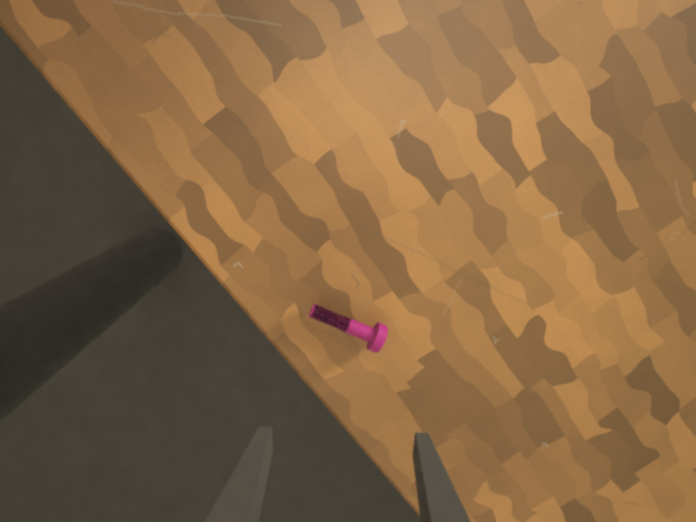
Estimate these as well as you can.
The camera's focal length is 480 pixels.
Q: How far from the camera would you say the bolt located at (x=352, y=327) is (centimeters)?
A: About 18.1cm from the camera.
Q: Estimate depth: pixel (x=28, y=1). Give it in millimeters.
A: Looks like 157mm.
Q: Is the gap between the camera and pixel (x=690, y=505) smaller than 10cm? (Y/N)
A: N.
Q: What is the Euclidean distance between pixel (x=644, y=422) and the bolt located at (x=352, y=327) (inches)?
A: It comes to 5.3in.
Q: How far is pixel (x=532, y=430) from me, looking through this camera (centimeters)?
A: About 20.5cm from the camera.
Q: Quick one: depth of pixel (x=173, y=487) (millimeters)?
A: Somewhere near 1006mm.
